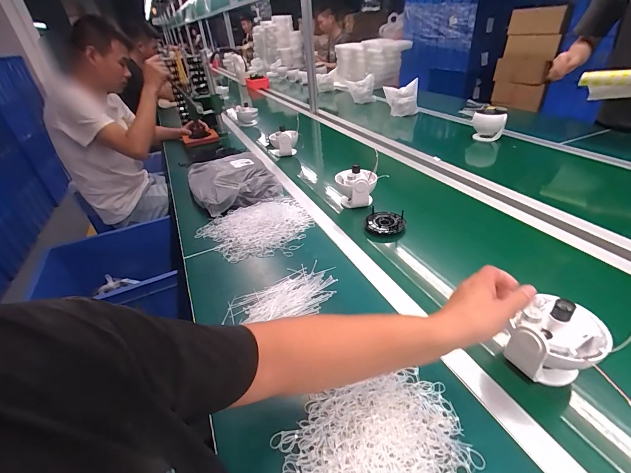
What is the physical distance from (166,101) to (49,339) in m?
2.143

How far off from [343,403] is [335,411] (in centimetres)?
1.5

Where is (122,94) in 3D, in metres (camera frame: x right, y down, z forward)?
(-0.741, -0.546, 1.215)

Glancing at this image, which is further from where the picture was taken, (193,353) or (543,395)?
(543,395)

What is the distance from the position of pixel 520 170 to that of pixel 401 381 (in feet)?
4.018

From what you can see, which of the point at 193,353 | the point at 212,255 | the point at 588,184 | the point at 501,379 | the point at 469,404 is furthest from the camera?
the point at 588,184

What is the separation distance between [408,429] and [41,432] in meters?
0.360

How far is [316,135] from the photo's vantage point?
1.523 meters

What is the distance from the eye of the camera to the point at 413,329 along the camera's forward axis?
36.5cm

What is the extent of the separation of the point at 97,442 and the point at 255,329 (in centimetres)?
19.9

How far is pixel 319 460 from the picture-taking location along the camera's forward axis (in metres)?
0.379

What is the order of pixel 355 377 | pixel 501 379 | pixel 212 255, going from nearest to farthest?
1. pixel 355 377
2. pixel 501 379
3. pixel 212 255

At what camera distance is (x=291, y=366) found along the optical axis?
1.190 feet

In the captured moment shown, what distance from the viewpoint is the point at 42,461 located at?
0.167m

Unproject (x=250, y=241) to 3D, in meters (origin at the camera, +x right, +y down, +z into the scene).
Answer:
(-0.161, 0.011, 0.782)

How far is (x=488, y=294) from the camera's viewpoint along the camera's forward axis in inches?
15.01

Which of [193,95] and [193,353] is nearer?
[193,353]

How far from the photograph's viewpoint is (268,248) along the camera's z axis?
30.08 inches

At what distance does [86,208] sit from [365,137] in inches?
50.10

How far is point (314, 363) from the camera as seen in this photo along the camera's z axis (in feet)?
1.192

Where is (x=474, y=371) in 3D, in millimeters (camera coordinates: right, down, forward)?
(272, 232, 544)

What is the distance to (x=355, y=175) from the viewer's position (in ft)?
2.803

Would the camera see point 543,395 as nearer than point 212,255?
Yes
